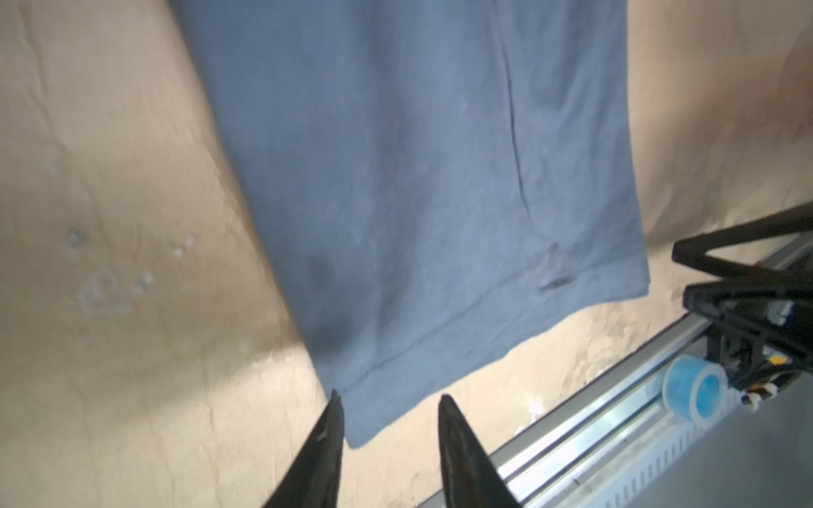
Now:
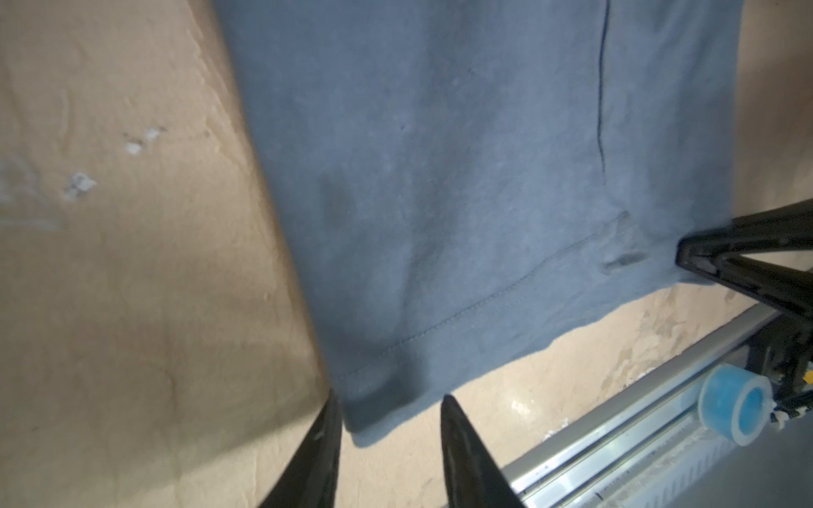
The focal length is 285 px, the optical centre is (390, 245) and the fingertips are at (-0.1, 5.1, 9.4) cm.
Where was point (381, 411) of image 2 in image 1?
[369, 419]
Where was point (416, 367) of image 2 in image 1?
[392, 383]
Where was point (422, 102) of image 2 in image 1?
[379, 190]
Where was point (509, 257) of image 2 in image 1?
[456, 292]
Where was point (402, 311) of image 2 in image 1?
[377, 343]
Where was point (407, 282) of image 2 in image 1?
[379, 321]
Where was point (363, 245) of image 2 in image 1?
[342, 297]
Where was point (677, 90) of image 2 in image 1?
[587, 145]
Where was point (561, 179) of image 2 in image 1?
[494, 228]
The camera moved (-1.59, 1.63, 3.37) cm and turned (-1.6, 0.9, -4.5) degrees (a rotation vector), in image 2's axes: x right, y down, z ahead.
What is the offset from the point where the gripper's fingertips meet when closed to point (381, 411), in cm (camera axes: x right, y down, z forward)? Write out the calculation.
Match in image 1: (369, 419)
Lens distortion: small
Without the rotation = (369, 419) rotated by (1.6, -0.9, 4.5) degrees = (352, 406)
Disparity in x = 352 − 381 = -29 px
Pixels from centre = 352 − 390 = -38 px
Depth = (focal length × move right − pixels from centre × move ahead) ÷ disparity = (285 × (-1.59) − (-38) × 3.37) ÷ (-29) = (-453.15 − (-128.06)) ÷ (-29) = -325.09 ÷ (-29) = 11.2 cm
Right of the camera ≈ -0.4 cm
Down from the camera ≈ 6.1 cm
From the fingertips = (right, down, depth) − fingertips = (-0.4, 6.1, 11.2) − (-0.1, 5.1, 9.4) = (-0.3, 1.0, 1.8) cm
Between the fingers? maybe
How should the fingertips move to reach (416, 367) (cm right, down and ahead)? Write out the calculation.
Match in image 1: (392, 383)
Lens distortion: small
Without the rotation = (392, 383) rotated by (1.6, -0.9, 4.5) degrees = (377, 373)
Disparity in x = 377 − 416 = -39 px
Pixels from centre = 377 − 390 = -13 px
Depth = (focal length × move right − pixels from centre × move ahead) ÷ disparity = (285 × (-1.59) − (-13) × 3.37) ÷ (-39) = (-453.15 − (-43.81)) ÷ (-39) = -409.34 ÷ (-39) = 10.5 cm
Right of the camera ≈ 1.0 cm
Down from the camera ≈ 4.2 cm
From the fingertips = (right, down, depth) − fingertips = (1.0, 4.2, 10.5) − (-0.1, 5.1, 9.4) = (1.1, -0.9, 1.1) cm
Between the fingers? maybe
